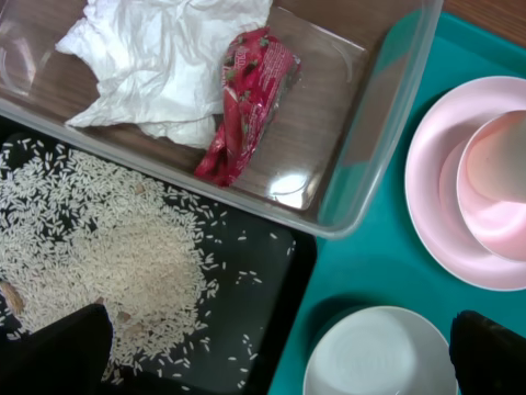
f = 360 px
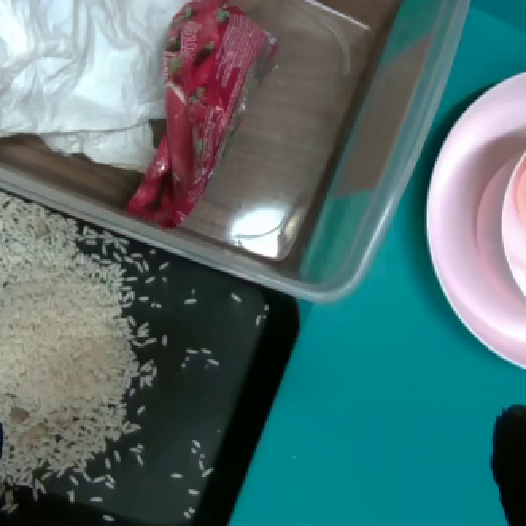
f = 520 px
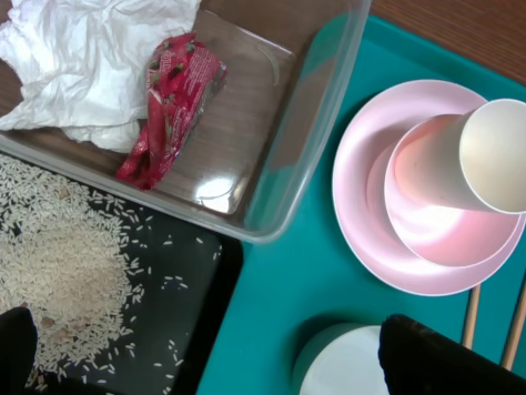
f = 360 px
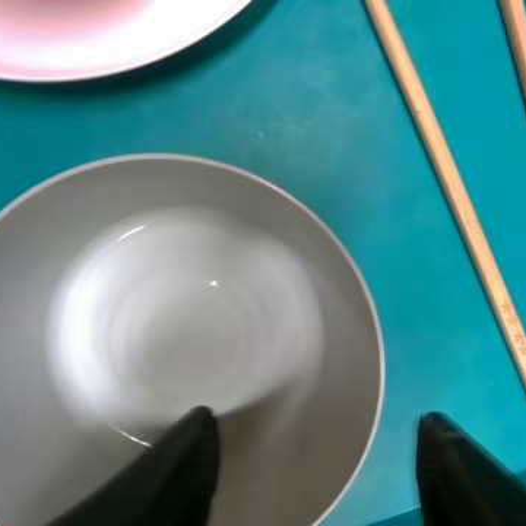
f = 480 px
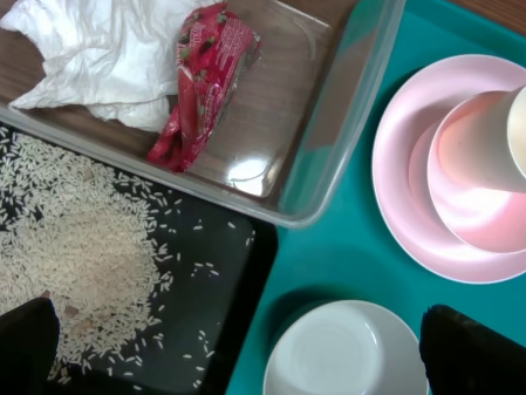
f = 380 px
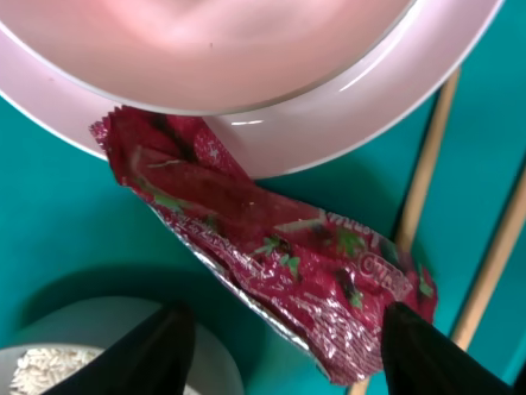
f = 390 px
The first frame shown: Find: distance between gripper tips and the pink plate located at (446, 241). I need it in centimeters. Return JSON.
{"value_cm": 26.1}
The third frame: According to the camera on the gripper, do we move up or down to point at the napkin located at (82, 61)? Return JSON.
{"value": "up"}
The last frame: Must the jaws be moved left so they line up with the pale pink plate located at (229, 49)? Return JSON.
{"value": true}
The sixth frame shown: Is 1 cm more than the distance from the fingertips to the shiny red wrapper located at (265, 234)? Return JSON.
{"value": false}
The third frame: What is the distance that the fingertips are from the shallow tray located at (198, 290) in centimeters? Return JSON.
{"value_cm": 21.2}
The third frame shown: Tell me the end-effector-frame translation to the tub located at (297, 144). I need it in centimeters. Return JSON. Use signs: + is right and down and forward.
{"right_cm": 5.8, "down_cm": -0.1, "forward_cm": 15.8}
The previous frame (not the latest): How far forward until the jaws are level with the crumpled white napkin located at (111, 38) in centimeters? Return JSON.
{"value_cm": 20.8}
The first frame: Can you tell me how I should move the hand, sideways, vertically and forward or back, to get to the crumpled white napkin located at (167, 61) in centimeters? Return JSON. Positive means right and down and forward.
{"right_cm": -8.5, "down_cm": -4.8, "forward_cm": 20.8}
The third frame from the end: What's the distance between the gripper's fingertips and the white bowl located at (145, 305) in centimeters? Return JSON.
{"value_cm": 9.6}
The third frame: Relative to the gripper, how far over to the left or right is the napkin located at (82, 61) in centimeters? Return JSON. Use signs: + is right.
{"right_cm": -9.3}
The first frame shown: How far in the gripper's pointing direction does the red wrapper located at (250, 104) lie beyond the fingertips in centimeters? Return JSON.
{"value_cm": 18.0}
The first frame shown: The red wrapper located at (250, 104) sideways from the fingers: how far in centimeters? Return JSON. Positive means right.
{"right_cm": -2.2}
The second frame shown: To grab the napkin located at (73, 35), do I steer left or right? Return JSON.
{"value": "left"}
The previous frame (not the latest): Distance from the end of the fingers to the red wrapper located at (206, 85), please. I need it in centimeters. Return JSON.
{"value_cm": 18.3}
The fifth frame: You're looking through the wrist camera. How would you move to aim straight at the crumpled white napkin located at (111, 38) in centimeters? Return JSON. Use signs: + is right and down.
{"right_cm": -8.9, "down_cm": -4.8}
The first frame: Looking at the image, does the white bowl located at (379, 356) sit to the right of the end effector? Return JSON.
{"value": true}
